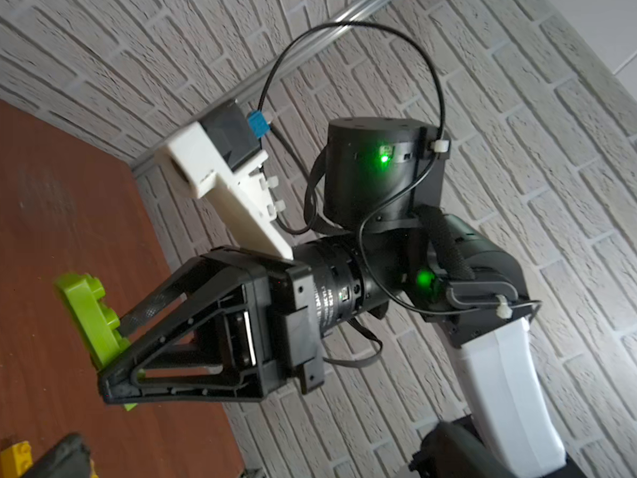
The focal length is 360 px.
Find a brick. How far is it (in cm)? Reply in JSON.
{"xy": [88, 317], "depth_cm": 16.7}
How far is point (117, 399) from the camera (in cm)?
17.0
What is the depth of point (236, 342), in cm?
18.5
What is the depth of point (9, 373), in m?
0.39
